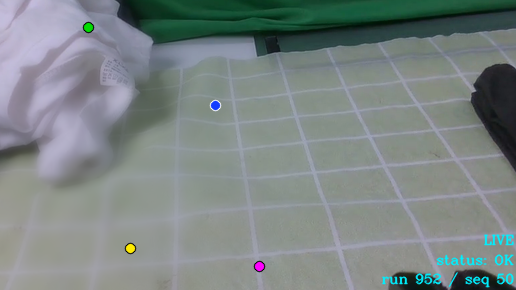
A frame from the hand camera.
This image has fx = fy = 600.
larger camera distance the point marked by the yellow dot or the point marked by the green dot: the point marked by the green dot
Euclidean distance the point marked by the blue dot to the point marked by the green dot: 4.7 inches
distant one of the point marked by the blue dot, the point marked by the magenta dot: the point marked by the blue dot
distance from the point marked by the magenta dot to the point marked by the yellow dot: 3.1 inches
